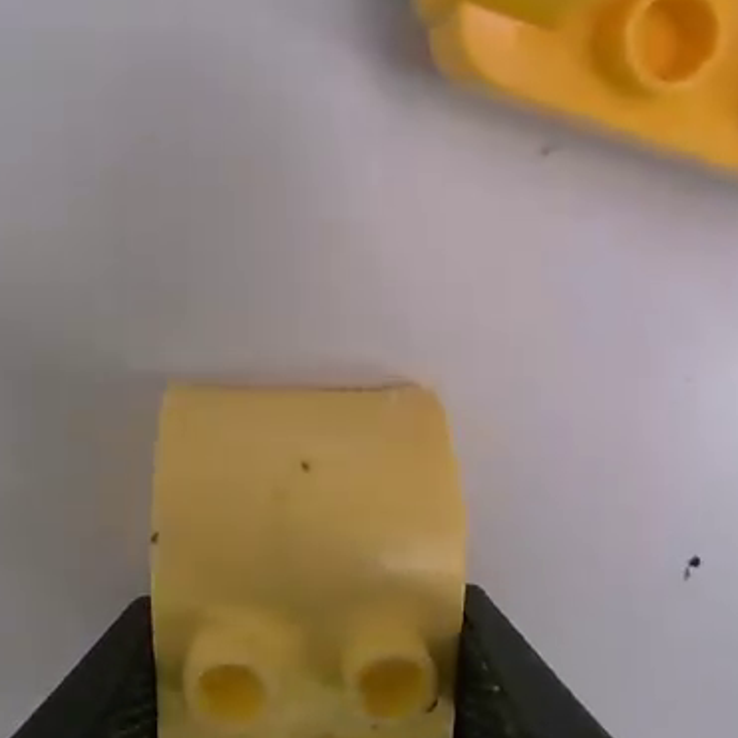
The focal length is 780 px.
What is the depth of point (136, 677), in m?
0.072
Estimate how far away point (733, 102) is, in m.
0.069
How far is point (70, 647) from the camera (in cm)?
9.8
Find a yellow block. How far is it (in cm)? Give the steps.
Position in the image: (307, 565)
Opposite edges: (154, 605), (460, 605)
Apparent span = 460 - 154 = 306 px
Real span ≈ 2.9 cm
Distance from the camera = focal length × real span / apparent span = 780 × 2.9 / 306 = 7.4 cm
